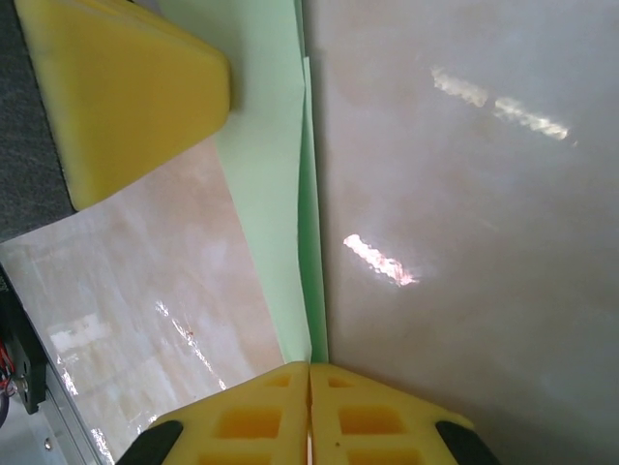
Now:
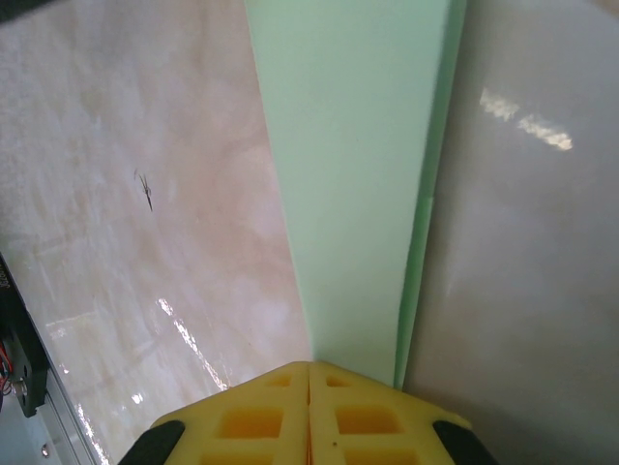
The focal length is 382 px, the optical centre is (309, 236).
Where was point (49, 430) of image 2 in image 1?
[51, 424]
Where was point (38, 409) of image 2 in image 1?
[39, 405]
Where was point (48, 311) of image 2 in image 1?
[42, 306]
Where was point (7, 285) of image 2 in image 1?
[5, 289]
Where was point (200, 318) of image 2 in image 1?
[163, 276]
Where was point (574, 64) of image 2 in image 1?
out of view
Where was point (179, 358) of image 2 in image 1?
[150, 320]
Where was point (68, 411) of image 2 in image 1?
[65, 400]
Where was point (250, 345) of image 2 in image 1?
[202, 290]
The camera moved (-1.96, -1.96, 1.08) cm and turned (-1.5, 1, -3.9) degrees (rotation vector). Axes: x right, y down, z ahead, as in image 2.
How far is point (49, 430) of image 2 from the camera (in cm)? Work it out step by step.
Same point in image 1: (51, 424)
Lens distortion: small
Without the rotation = (51, 424) rotated by (1.5, -1, 3.9) degrees = (32, 396)
Parallax in y = 396 - 430 = -34 px
Pixels from centre = 396 - 236 = 160 px
Depth = (focal length * move down - pixels from centre * move ahead) / parallax = (382 * (-1.96) - 160 * 1.08) / (-34) = (-748.72 - 172.8) / (-34) = -921.52 / (-34) = 27.1 cm
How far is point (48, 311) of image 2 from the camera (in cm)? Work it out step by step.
Same point in image 1: (42, 306)
Lens distortion: small
Without the rotation = (42, 306) rotated by (1.5, -1, 3.9) degrees = (29, 278)
Parallax in y = 278 - 311 = -33 px
Pixels from centre = 278 - 236 = 42 px
Depth = (focal length * move down - pixels from centre * move ahead) / parallax = (382 * (-1.96) - 42 * 1.08) / (-33) = (-748.72 - 45.36) / (-33) = -794.08 / (-33) = 24.1 cm
